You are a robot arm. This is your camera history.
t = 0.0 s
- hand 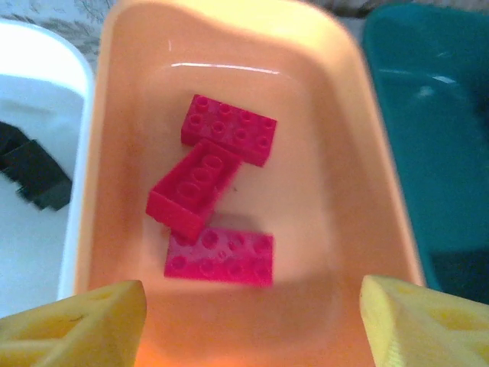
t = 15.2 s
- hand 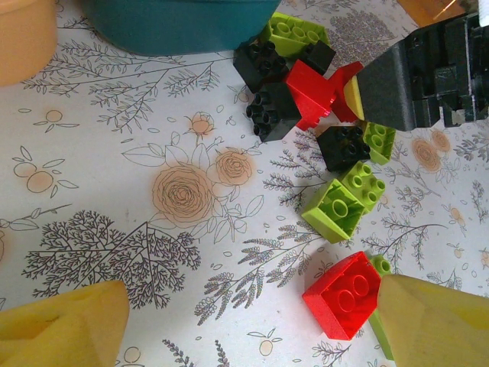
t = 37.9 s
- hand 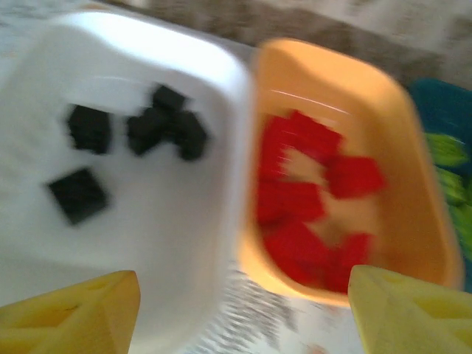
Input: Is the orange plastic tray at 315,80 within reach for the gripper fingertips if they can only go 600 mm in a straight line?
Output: yes
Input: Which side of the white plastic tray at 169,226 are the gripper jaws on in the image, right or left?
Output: right
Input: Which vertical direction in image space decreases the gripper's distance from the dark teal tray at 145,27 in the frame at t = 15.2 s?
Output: up
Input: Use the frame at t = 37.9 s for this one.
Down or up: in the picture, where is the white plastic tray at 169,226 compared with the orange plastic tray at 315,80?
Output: down
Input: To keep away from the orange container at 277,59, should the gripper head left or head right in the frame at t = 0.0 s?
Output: left
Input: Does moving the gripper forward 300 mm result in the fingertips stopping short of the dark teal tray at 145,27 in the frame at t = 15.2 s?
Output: no
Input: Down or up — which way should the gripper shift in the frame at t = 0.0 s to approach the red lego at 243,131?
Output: up
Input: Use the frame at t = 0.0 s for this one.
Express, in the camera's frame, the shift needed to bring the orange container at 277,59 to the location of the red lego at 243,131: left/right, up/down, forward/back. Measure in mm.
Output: left 27, down 65, back 33
